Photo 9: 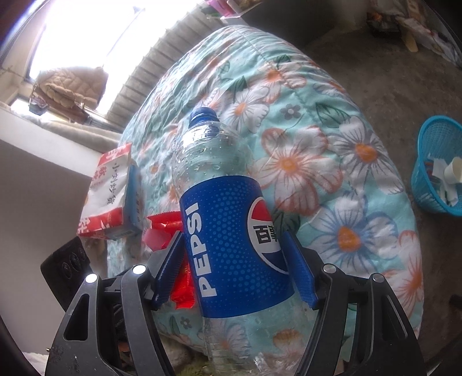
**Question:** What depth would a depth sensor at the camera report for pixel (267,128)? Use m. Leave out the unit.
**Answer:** 0.144

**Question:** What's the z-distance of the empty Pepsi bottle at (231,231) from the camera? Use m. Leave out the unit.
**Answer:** 0.089

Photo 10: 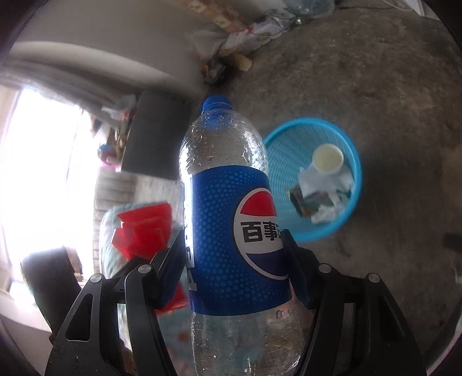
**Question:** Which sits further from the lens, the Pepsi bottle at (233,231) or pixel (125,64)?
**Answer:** pixel (125,64)

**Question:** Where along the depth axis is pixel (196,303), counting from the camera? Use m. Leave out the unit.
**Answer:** 0.077

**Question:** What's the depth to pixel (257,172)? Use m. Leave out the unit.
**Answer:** 0.106

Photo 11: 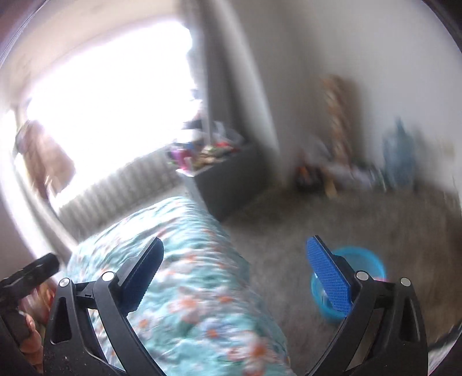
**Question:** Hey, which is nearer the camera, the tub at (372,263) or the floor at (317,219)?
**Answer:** tub

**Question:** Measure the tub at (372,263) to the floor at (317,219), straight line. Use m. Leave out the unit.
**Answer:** 0.548

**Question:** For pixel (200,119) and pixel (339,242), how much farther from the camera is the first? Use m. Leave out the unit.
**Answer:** 0.842

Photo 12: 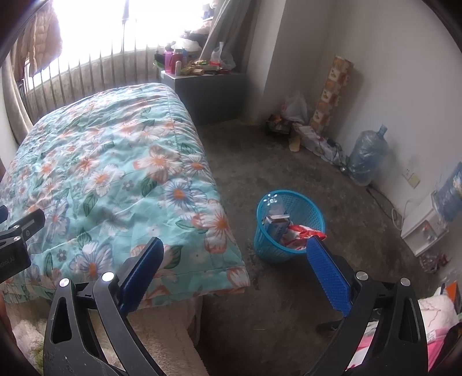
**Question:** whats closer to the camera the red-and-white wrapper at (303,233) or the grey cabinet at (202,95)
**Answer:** red-and-white wrapper

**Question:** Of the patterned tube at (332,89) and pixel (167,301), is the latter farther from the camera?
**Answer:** No

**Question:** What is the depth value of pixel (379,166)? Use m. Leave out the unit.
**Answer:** 1.092

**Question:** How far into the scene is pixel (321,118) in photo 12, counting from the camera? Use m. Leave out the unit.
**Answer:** 1.253

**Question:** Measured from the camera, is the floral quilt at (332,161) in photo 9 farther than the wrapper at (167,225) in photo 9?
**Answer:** No

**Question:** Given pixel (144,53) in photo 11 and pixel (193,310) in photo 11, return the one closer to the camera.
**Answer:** pixel (193,310) in photo 11

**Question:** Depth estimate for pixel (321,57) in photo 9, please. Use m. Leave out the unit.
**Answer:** 0.680

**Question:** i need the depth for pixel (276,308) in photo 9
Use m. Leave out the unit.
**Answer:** 0.111

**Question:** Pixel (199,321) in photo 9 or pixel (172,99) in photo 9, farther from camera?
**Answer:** pixel (172,99) in photo 9

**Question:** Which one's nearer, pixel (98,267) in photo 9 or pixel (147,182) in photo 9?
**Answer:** pixel (147,182) in photo 9

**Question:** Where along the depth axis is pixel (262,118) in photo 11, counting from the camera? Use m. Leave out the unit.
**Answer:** 1.265

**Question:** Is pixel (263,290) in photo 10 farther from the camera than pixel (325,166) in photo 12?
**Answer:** No

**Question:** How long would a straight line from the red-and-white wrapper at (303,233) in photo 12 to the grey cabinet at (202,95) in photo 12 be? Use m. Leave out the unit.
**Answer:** 1.038

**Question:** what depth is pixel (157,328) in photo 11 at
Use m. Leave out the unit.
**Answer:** 0.200

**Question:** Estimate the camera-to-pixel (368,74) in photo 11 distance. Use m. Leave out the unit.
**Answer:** 0.809

